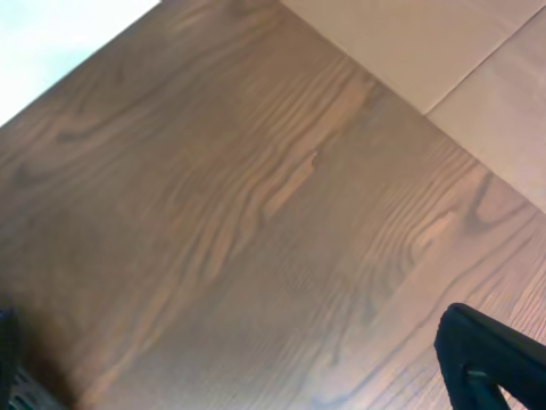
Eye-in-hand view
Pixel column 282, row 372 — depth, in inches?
17.5 inches
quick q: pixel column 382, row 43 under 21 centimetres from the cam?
no
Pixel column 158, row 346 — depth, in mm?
429 millimetres
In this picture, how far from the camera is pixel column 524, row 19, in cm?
39.5 centimetres
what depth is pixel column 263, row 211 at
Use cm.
49.1 centimetres
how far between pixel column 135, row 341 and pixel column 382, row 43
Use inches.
19.9 inches
